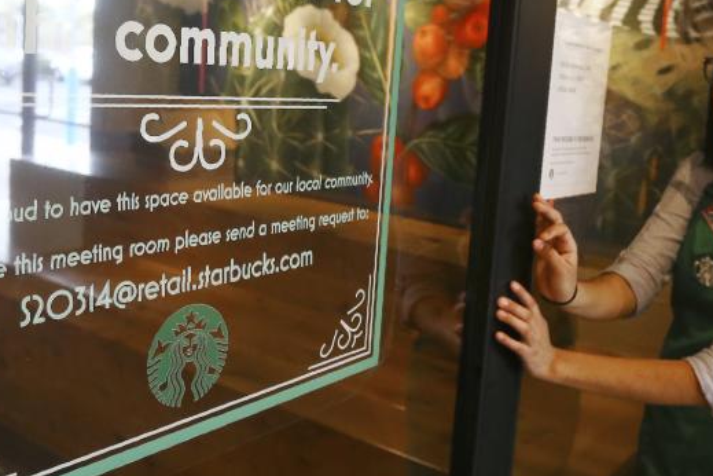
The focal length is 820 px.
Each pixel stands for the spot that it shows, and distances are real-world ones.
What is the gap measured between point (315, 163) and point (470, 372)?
46 centimetres

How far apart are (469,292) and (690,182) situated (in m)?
0.55

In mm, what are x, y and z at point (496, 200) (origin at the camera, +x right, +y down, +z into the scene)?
(194, -52, 1120)

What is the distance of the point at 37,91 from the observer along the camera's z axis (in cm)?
62

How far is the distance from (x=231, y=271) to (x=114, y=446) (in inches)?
7.2

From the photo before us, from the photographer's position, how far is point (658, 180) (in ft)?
5.57

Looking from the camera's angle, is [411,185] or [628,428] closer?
[411,185]

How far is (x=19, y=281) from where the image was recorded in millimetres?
651

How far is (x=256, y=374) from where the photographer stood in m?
0.87

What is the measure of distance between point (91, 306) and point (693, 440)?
113 cm

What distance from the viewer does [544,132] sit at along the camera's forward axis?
1.19 meters

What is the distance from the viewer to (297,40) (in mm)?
826

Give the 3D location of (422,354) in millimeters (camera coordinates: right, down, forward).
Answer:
(92, 157, 1138)

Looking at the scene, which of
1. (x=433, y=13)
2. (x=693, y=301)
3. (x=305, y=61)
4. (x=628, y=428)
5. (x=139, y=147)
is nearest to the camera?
(x=139, y=147)

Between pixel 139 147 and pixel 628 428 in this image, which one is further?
pixel 628 428

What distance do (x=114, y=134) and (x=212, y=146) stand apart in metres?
0.10

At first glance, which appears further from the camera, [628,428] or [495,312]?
[628,428]

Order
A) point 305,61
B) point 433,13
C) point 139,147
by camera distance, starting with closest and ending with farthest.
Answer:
1. point 139,147
2. point 305,61
3. point 433,13

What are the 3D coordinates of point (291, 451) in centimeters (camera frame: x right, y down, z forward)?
(-7, 23, 95)

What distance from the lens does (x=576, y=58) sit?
4.06ft

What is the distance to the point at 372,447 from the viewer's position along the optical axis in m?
1.10

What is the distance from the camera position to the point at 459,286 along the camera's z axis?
1.17 meters

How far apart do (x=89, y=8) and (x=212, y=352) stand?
341mm
